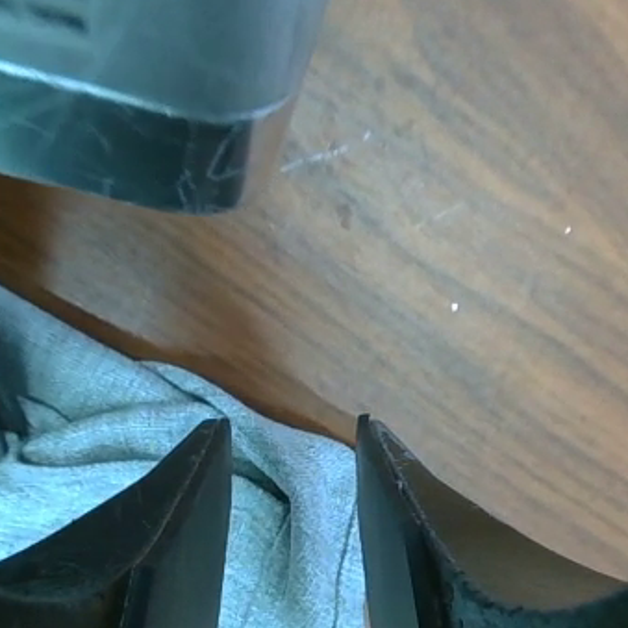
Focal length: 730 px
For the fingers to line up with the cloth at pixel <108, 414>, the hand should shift 1.8 inches to the left.
